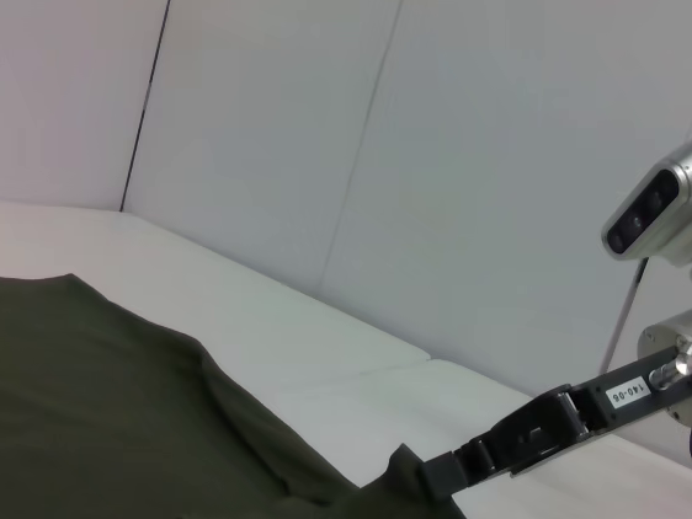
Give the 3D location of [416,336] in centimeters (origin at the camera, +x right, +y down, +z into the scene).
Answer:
(9.1, 9.9, 95.5)

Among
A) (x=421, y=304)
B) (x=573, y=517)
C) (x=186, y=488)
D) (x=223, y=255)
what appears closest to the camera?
(x=186, y=488)

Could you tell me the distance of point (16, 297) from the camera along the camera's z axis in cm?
67.7

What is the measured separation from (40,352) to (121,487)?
19.4cm

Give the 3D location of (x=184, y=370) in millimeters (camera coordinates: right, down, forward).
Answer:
(-131, 90, 606)

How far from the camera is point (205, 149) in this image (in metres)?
1.14

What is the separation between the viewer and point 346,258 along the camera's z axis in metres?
1.02

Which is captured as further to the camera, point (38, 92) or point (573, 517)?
point (38, 92)

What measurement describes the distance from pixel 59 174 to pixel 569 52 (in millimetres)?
723

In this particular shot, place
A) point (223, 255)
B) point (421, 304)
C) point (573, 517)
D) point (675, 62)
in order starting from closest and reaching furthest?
point (573, 517), point (675, 62), point (421, 304), point (223, 255)

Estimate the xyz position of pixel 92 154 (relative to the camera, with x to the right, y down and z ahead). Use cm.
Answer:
(-38.1, -15.9, 114.4)

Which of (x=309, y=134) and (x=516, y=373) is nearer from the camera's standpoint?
(x=516, y=373)

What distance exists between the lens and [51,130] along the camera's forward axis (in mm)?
1071

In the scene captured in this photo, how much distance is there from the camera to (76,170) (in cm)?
112.7

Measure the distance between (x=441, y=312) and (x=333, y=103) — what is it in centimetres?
32.4

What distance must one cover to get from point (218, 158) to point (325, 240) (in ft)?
0.75

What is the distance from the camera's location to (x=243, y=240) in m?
1.11

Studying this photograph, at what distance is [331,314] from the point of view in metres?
0.98

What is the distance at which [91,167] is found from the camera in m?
1.15

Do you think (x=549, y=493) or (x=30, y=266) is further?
(x=30, y=266)

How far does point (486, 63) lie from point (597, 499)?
522mm

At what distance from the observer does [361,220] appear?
100.2 centimetres

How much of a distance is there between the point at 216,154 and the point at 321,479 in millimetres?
757
